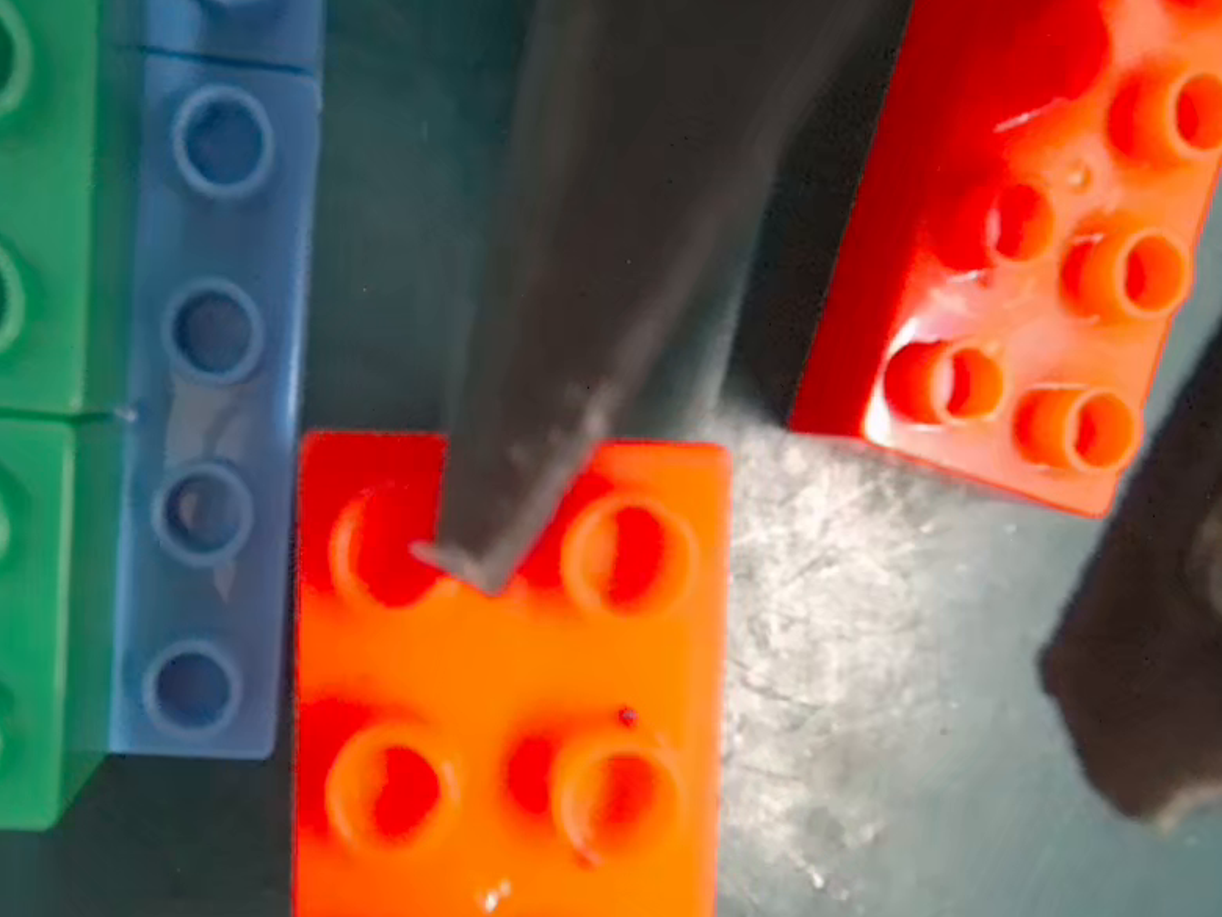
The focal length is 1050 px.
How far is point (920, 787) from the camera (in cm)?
13.9
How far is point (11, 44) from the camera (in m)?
0.080
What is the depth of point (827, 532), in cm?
13.3
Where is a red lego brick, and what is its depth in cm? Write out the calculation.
Position in the image: (1062, 118)
Edges: (884, 105), (1207, 208)
Span in the image = sqrt((1207 - 884)^2 + (208 - 105)^2) = 339 px
True span ≈ 3.7 cm
Distance from the camera = focal length * true span / span in the image = 1050 * 3.7 / 339 = 11.5 cm
